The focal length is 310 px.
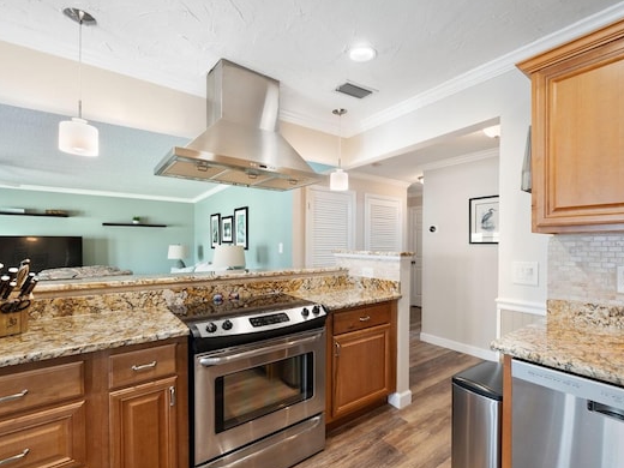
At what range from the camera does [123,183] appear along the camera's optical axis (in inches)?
239

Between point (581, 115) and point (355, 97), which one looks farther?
point (355, 97)

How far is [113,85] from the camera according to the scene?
2.18 m

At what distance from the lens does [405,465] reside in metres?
1.80

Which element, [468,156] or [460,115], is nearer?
[460,115]

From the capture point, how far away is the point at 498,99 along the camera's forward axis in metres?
1.95

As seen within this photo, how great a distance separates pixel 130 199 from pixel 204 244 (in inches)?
73.9

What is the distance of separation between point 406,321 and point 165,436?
1.75 m

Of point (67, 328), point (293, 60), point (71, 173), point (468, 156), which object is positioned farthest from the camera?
point (71, 173)

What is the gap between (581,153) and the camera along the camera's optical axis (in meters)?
1.22

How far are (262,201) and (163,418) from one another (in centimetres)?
356

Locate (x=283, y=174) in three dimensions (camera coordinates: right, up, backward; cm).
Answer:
(-19, 43, -230)

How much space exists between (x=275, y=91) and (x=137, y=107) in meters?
0.93

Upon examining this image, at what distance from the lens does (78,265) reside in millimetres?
6866

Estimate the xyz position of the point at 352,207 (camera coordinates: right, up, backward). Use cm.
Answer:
(63, 40, -463)

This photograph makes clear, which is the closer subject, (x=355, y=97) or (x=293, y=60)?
(x=293, y=60)

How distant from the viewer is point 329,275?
2.70 meters

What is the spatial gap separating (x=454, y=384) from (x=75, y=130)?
225 centimetres

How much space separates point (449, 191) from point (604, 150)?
9.05ft

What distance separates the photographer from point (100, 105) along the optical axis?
213cm

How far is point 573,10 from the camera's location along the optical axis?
148 cm

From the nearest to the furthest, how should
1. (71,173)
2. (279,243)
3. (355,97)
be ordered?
(355,97)
(279,243)
(71,173)

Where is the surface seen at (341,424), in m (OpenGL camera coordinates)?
(0.23, -1.38, -2.23)
